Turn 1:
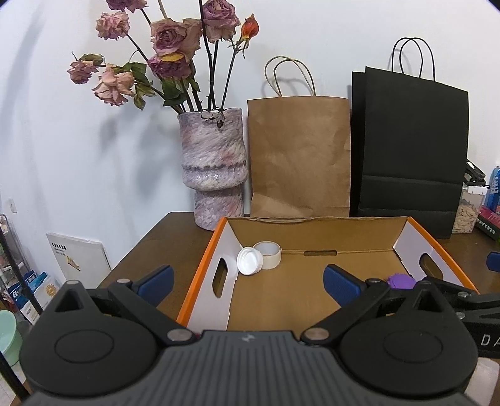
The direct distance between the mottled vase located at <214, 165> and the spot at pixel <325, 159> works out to 208mm.
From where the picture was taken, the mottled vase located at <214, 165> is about 410mm away.
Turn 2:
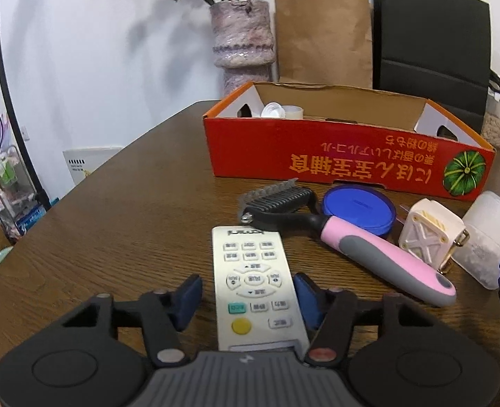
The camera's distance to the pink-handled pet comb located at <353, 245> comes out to 163mm.
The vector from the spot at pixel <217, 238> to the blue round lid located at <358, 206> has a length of 124mm.
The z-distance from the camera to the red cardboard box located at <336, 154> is 241mm.
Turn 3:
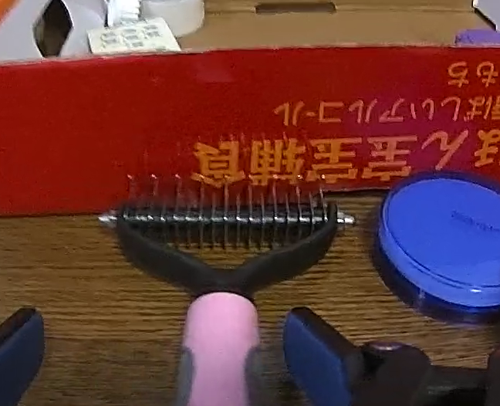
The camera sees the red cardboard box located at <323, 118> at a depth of 203mm.
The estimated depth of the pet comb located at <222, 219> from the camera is 202mm.
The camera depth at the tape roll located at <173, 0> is 353mm.
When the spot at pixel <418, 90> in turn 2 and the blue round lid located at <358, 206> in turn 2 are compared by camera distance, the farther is the spot at pixel <418, 90> in turn 2.
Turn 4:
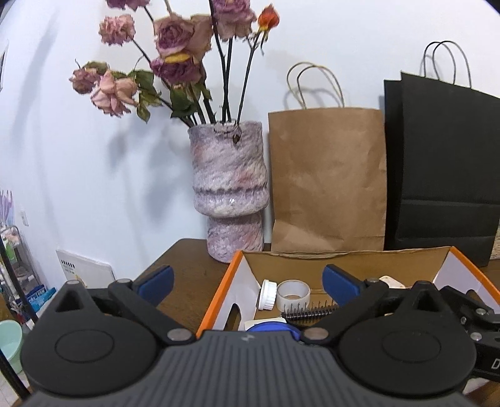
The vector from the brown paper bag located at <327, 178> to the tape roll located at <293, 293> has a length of 191mm.
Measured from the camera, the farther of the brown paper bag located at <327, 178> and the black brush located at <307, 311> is the brown paper bag.
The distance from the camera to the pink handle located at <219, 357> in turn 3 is 140mm.
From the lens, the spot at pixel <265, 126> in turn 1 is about 450mm away.
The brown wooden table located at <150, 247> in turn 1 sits 424mm from the camera.
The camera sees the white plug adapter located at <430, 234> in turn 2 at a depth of 152mm.
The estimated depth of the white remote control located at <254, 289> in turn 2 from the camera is 137mm.
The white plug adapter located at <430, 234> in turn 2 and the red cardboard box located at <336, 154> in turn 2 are 121mm apart.
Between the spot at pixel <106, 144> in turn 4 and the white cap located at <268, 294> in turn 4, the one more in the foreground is the white cap located at <268, 294> in turn 4.
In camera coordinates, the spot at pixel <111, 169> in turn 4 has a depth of 558mm.
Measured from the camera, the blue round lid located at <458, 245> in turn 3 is 191mm away.
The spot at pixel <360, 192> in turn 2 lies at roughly 226mm from the camera.
